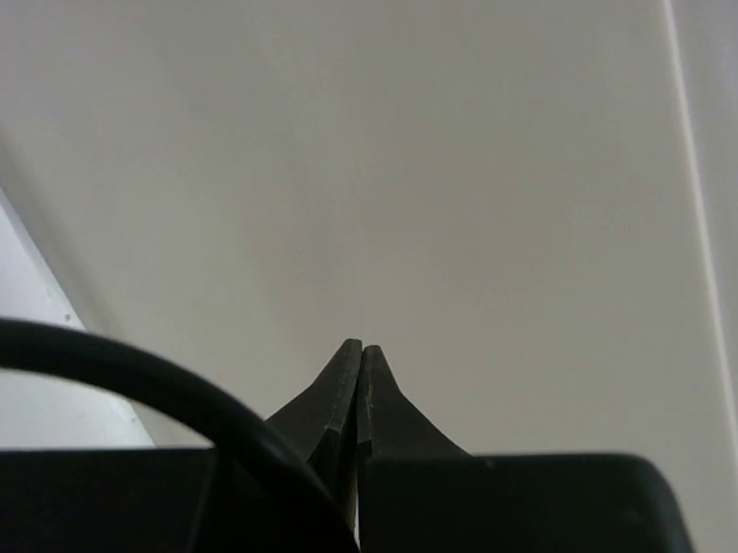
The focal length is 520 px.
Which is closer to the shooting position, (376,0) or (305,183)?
(376,0)

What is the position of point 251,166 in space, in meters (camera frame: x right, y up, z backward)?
(-0.091, 0.085, -0.407)

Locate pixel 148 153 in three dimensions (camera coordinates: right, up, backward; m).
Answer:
(-0.182, 0.102, -0.432)

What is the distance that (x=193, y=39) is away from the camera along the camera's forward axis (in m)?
0.382

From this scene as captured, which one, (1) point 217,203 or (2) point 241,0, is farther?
(1) point 217,203

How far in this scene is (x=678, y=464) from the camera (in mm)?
394

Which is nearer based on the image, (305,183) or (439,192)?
(439,192)

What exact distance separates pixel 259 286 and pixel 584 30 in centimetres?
30.7

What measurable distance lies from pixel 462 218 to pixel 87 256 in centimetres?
36.5

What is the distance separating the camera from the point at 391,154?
1.210 ft

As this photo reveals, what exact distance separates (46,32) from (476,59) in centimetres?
34.2

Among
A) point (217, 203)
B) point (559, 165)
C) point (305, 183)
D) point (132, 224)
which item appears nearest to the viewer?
point (559, 165)

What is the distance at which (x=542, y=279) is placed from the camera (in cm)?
36.9

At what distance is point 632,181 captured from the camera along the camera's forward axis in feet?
1.074

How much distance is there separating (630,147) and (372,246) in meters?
0.189

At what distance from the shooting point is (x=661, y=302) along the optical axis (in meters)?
0.351

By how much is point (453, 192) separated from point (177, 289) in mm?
273

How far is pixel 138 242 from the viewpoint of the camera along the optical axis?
0.474 metres

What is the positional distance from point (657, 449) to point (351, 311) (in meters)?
0.266

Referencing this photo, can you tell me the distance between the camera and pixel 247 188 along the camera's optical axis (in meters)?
0.416

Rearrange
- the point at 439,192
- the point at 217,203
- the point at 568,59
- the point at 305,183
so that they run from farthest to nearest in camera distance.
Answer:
1. the point at 217,203
2. the point at 305,183
3. the point at 439,192
4. the point at 568,59

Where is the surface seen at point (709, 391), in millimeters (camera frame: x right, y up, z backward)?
(247, -83, -364)

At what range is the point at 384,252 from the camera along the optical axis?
1.314ft
